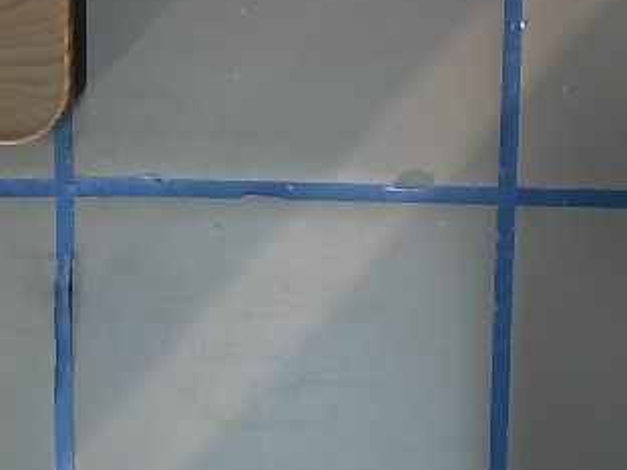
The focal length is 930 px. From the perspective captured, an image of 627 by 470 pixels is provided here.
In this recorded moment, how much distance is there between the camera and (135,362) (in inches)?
20.98

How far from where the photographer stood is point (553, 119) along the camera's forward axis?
48.8 centimetres

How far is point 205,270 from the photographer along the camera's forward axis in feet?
1.716

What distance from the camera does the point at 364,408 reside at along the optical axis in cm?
51.6

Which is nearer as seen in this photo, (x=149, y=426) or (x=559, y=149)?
(x=559, y=149)

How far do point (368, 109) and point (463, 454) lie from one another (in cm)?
19.8

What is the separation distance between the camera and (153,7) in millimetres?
515

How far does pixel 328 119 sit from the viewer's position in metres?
0.506

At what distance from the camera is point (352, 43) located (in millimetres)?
501

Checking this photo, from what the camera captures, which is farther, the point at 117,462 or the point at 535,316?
the point at 117,462

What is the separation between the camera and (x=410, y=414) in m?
0.513

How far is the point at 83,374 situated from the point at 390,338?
172mm

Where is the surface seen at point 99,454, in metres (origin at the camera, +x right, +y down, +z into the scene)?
(-0.118, 0.123, 0.540)

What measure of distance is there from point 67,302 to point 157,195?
0.256 feet

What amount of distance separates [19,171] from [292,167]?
14.9 centimetres

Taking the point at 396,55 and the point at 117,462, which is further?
the point at 117,462

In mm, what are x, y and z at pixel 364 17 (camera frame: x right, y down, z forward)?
(28, -117, 499)

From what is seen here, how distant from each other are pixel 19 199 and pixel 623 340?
340mm

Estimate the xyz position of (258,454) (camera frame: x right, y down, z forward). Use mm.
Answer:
(-30, 122, 527)

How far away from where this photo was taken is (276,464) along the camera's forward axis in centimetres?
52.6

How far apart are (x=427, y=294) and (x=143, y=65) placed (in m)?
0.197
